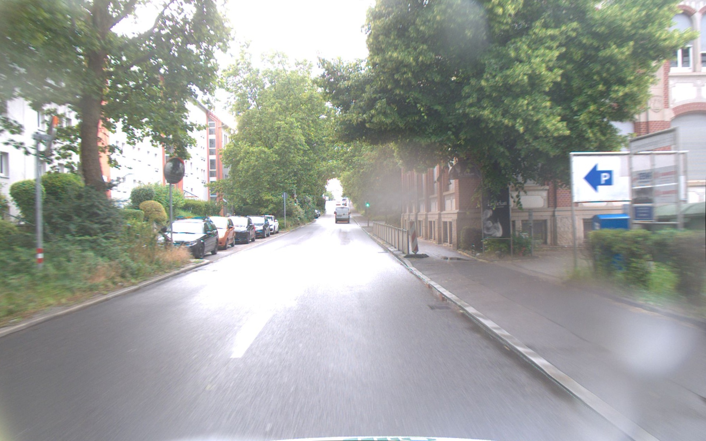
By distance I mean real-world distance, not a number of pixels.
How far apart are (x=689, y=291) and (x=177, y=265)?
13163 mm

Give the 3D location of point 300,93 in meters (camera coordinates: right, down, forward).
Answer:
(-5.49, -11.01, 55.51)

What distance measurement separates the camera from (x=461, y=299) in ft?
36.3

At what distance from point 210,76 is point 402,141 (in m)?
6.81

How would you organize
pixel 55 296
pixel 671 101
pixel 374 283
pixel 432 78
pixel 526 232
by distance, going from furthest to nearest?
pixel 671 101 > pixel 526 232 > pixel 432 78 > pixel 374 283 > pixel 55 296

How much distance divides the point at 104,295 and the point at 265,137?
43992 mm

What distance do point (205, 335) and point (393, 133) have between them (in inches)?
467

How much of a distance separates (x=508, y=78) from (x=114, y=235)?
10.7 meters

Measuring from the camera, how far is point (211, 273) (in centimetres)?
1626

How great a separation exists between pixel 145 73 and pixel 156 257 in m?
5.92

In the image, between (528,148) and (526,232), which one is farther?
(526,232)

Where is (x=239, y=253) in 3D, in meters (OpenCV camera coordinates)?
(-5.10, 1.48, 25.42)

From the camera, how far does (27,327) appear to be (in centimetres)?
834

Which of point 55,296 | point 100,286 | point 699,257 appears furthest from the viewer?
point 100,286

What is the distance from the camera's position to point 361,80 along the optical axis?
19.0 meters

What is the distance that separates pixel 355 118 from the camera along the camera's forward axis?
1730cm

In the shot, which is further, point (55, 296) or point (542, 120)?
point (542, 120)

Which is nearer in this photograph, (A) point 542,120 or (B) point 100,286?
(B) point 100,286

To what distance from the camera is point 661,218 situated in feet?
38.9

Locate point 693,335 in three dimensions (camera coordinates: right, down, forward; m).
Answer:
(4.02, 1.36, 7.14)

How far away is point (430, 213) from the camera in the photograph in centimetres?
3134

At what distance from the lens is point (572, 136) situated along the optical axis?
54.8 ft

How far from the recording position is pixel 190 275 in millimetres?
16038
